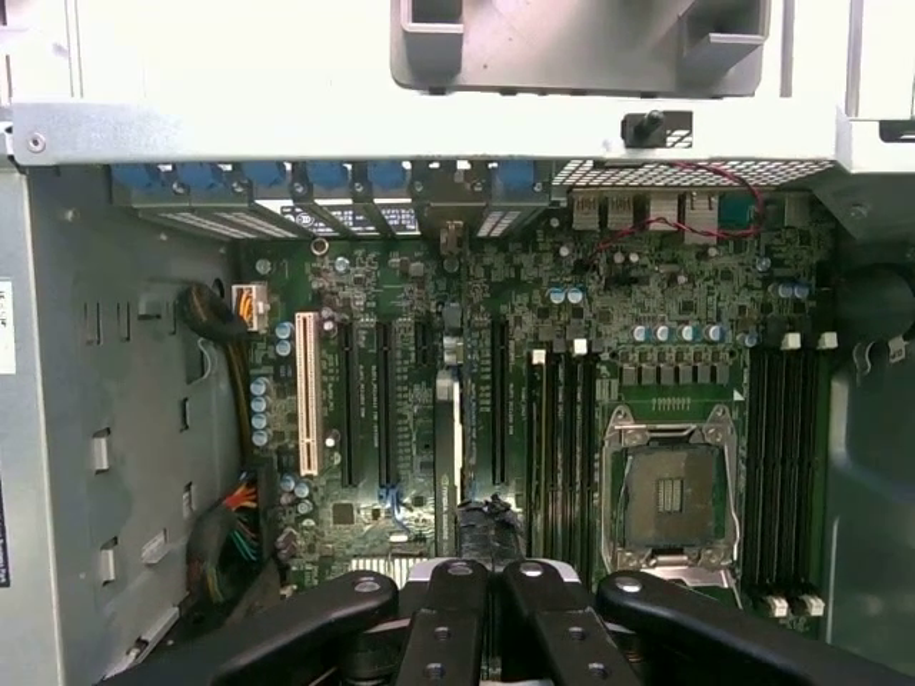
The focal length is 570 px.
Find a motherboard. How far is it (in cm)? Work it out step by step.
Pixel: (618, 386)
Edge pixels: (252, 411), (824, 411)
Size in the image = 824 - 252 = 572 px
True size ≈ 31.5 cm
Distance = focal length × true size / size in the image = 570 × 31.5 / 572 = 31.4 cm
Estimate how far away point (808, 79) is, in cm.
32.2
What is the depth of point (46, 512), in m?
0.161
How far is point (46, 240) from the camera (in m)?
0.160
